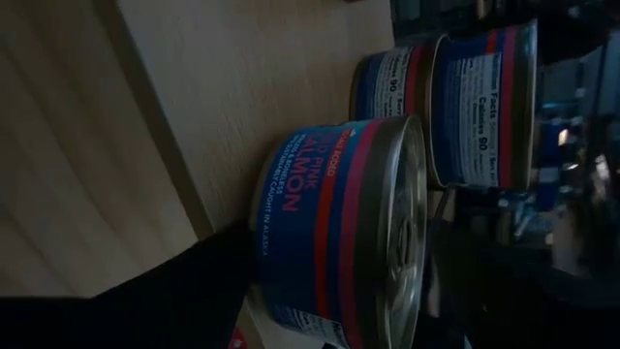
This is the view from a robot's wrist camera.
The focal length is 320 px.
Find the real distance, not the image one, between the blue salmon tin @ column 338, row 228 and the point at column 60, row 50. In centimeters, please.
Looks like 20.1 cm.
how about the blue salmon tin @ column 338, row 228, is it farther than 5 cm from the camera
Yes
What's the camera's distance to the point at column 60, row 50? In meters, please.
About 0.180 m from the camera.
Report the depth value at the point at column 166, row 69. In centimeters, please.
Estimated at 8.3 cm.
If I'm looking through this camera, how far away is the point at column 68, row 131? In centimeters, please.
About 18.4 cm.
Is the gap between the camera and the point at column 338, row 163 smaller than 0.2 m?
Yes
